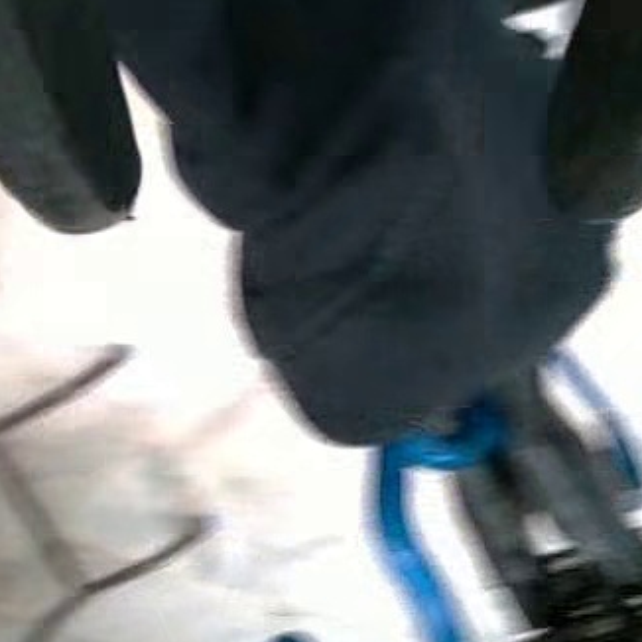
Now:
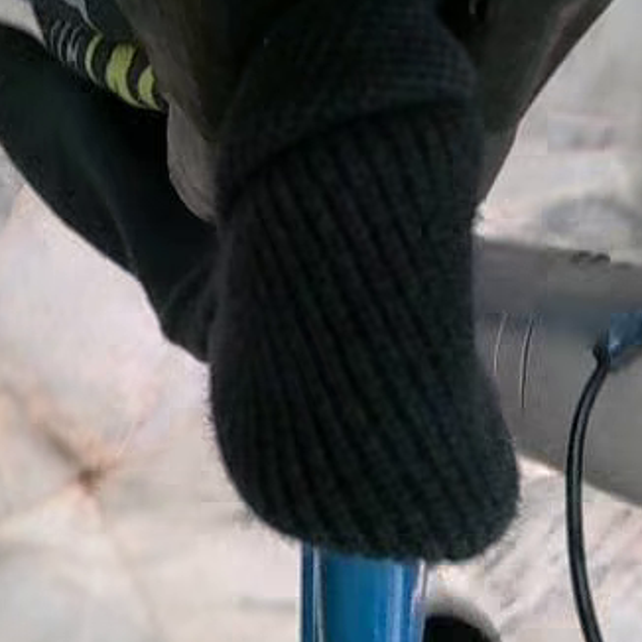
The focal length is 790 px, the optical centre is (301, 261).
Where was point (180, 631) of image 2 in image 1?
hidden
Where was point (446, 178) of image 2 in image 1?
on the gripper
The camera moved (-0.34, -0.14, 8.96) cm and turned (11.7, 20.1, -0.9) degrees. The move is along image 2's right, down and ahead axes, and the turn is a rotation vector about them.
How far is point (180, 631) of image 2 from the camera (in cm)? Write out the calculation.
Same point in image 1: hidden, so can't triangulate
Depth ≈ 107.7 cm
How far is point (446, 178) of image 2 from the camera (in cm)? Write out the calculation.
Same point in image 1: it moves with the camera, so can't triangulate
Depth ≈ 5.3 cm
